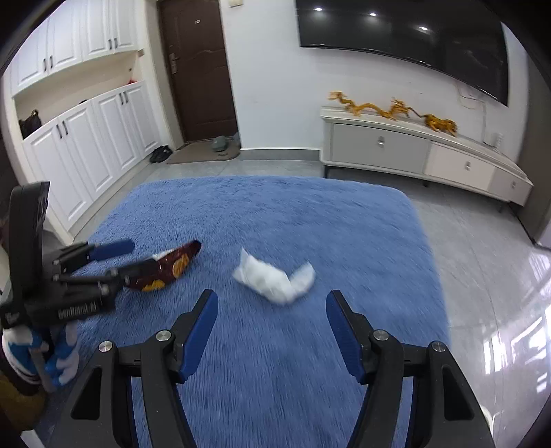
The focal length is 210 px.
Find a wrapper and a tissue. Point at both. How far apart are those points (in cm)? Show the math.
Wrapper: pixel (165, 269), depth: about 20.4 cm
Tissue: pixel (275, 277), depth: about 18.5 cm
Difference in the image plane: about 11.7 cm
Depth difference = 20.4 - 18.5 = 1.9 cm
Total distance = sqrt(difference in the image plane^2 + depth difference^2) = sqrt(11.7^2 + 1.9^2) = 11.9 cm
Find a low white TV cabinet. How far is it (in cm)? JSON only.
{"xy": [423, 155], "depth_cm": 89.7}
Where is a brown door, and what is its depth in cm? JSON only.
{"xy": [199, 69], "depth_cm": 147.3}
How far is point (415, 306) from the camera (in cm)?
16.5
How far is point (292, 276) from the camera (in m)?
0.206
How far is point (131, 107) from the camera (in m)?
1.366
